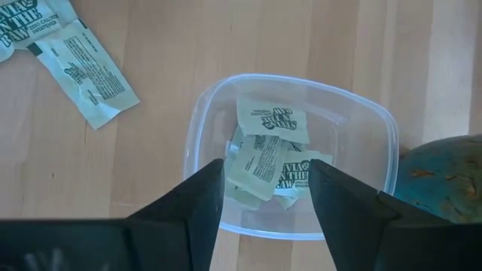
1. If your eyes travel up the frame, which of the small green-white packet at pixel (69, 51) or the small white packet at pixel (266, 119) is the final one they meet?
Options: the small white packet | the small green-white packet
the small green-white packet
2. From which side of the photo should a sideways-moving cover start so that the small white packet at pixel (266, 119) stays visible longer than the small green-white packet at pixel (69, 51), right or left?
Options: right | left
left
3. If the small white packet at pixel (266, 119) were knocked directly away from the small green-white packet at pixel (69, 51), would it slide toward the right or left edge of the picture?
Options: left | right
right
